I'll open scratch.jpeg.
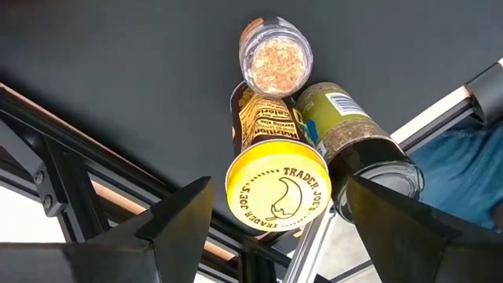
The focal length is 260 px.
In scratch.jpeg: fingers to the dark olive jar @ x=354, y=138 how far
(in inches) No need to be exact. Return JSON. {"answer_in": 2}
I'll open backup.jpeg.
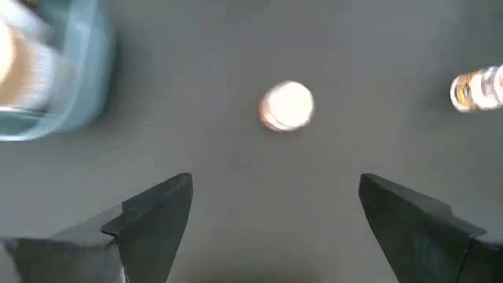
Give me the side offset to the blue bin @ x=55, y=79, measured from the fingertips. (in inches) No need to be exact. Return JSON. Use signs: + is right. {"right_in": -6}
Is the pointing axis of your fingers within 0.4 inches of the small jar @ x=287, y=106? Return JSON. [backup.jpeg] {"answer": false}
